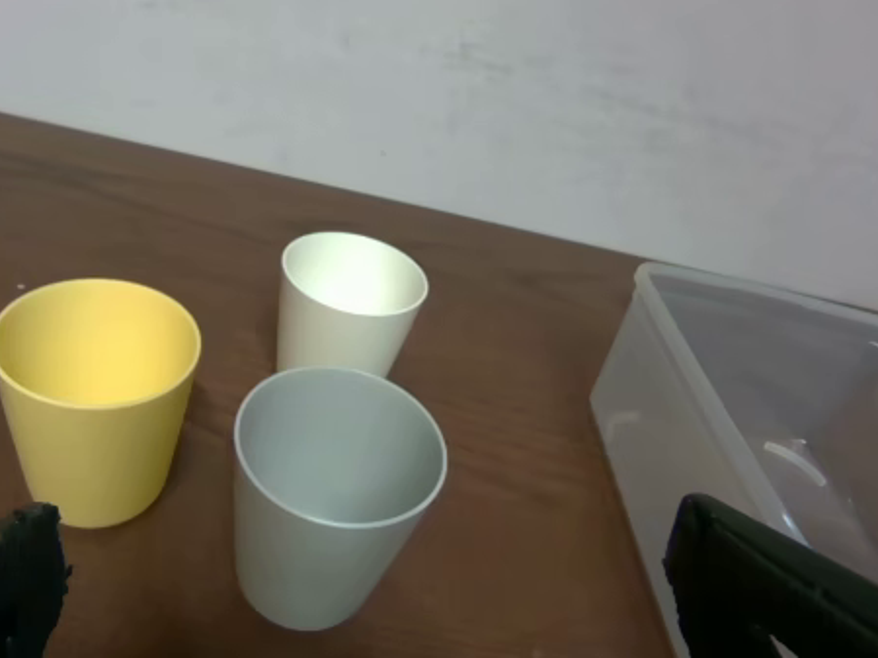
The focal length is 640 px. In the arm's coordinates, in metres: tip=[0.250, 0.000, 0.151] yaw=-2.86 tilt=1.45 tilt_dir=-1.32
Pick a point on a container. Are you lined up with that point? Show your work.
Container: pixel (785, 405)
Going straight down, the gripper lands: below the image
Offset right in the image ~ 0.321 m
Offset up in the image ~ 0.247 m
Image right, in the arm's axes = (cos(yaw), sin(yaw)) = (cos(-2.86), sin(-2.86)) = (-0.961, -0.278)
Image up, in the arm's axes = (-sin(yaw), cos(yaw)) = (0.278, -0.961)
Move = offset right * image right + offset up * image up = 0.321 * (-0.961, -0.278) + 0.247 * (0.278, -0.961) = (-0.240, -0.327) m
Goal = tip + move = (0.250, 0.000) + (-0.240, -0.327) = (0.010, -0.327) m
Length of the move = sqrt((-0.240)**2 + (-0.327)**2) = 0.406 m
Lined up (within 0.02 m)? 0.406 >= 0.02, so no
